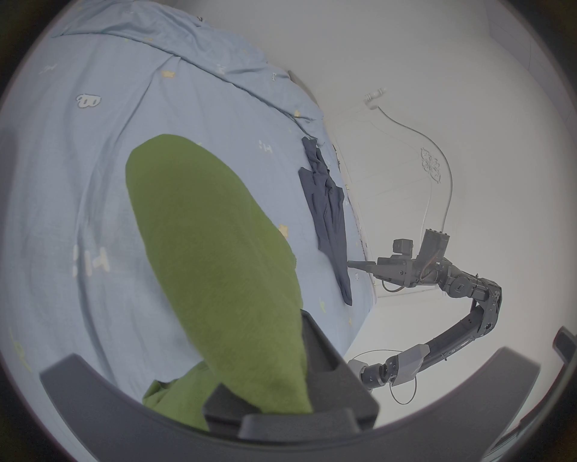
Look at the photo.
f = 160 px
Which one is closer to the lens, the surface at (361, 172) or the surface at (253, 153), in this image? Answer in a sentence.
That would be the surface at (253, 153).
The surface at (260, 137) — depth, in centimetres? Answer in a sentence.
It's roughly 38.5 cm from the lens.
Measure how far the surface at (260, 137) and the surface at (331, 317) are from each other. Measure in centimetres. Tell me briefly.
approx 55.5 cm
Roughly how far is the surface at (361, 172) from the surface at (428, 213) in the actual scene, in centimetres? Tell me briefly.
Around 48.4 cm.
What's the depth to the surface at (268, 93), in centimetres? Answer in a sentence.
The depth is 44.6 cm.
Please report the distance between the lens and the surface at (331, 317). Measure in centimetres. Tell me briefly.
Depth: 42.2 cm.
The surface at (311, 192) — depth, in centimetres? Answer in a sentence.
Its depth is about 51.4 cm.
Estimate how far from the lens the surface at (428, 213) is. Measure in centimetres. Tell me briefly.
Looks like 66.7 cm.
